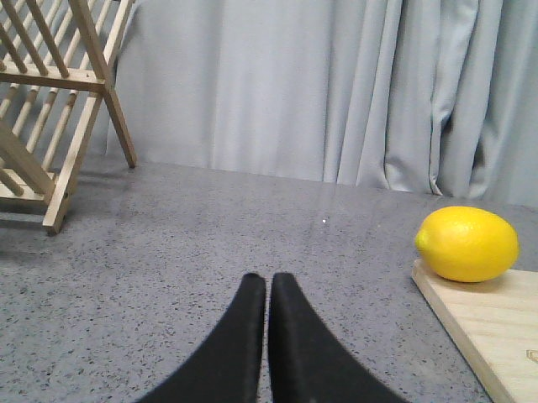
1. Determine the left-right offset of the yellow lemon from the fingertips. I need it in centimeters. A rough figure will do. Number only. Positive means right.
16
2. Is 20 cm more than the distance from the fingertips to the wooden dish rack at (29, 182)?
No.
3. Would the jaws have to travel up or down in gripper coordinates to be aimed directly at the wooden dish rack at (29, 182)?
down
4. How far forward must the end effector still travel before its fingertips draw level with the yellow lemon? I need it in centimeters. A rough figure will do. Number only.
19
